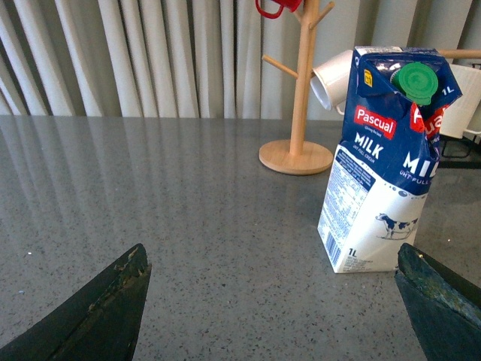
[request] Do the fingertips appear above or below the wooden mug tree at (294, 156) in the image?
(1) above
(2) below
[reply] 2
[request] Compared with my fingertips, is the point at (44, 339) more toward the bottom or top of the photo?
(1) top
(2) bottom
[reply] 2
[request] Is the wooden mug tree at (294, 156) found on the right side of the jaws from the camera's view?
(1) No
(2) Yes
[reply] 2
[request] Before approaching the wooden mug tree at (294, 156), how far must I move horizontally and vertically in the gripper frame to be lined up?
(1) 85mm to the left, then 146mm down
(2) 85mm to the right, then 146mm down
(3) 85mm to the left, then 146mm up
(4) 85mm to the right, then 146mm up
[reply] 2
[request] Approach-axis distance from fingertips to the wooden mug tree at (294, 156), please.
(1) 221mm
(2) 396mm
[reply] 2
